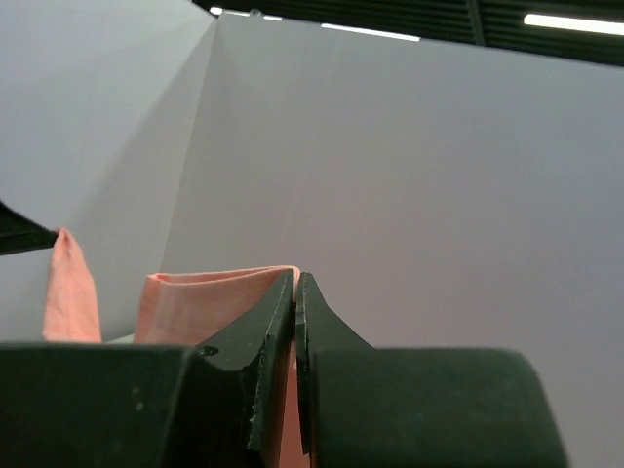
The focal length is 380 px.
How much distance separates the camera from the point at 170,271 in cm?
118.9

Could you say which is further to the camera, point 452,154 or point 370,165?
point 370,165

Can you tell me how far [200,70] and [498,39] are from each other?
287.9 cm

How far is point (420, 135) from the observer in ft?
2.689

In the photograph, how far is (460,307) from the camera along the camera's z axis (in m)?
0.800

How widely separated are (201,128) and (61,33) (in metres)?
0.395

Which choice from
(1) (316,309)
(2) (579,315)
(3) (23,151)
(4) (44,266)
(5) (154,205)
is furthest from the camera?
(5) (154,205)

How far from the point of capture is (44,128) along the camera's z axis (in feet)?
2.597

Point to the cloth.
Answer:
[195, 302]

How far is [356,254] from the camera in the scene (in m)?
0.908

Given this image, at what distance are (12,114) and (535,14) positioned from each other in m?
3.058

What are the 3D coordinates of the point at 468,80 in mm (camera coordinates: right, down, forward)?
(316, -323, 767)

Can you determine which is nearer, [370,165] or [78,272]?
[78,272]

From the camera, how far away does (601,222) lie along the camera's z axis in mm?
674

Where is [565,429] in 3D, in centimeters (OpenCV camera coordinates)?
(48.3, 36.1, 71.9)

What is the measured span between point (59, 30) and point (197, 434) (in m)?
0.974

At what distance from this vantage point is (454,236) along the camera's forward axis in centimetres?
79.8

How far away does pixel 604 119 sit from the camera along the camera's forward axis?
66.4 cm
